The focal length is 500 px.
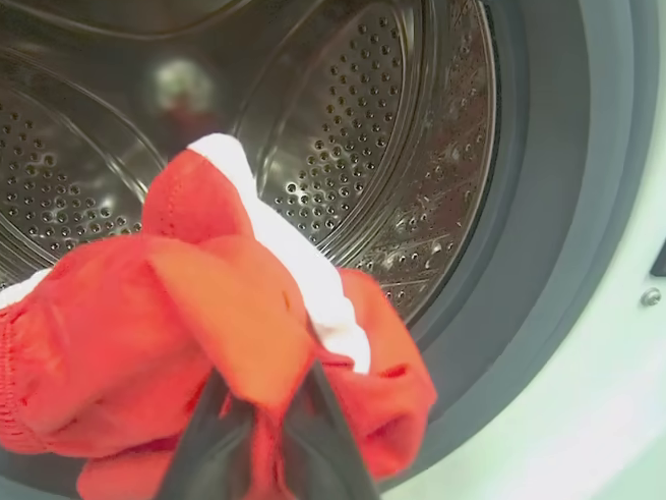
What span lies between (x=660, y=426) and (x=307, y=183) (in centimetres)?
37.1

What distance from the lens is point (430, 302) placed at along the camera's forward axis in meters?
0.287

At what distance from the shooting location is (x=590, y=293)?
225mm

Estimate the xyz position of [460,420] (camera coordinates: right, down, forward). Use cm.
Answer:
(6.1, 8.2, 24.0)

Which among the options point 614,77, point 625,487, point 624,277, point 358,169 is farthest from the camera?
point 358,169

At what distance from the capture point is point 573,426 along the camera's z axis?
0.876ft

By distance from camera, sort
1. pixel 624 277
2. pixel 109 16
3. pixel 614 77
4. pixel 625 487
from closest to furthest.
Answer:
pixel 614 77
pixel 624 277
pixel 625 487
pixel 109 16

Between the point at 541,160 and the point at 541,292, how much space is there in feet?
0.178

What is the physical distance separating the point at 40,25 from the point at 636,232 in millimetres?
463

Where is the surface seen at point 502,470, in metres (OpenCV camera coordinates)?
(0.093, 0.120, 0.271)

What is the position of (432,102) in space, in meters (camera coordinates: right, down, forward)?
(0.094, -0.140, 0.509)

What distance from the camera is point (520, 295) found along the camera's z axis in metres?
0.229

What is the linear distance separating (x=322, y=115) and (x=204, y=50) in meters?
0.128

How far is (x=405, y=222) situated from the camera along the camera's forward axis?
20.30 inches

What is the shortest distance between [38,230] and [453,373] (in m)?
0.442

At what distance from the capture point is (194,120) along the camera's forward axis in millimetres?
489

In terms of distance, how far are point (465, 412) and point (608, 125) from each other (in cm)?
13.4

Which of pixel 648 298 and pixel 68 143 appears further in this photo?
pixel 68 143

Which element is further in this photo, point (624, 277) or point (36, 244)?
point (36, 244)

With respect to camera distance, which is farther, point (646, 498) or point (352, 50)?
point (352, 50)

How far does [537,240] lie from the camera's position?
22.3 cm

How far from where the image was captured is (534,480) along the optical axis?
0.274 meters

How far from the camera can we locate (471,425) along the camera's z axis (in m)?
0.246
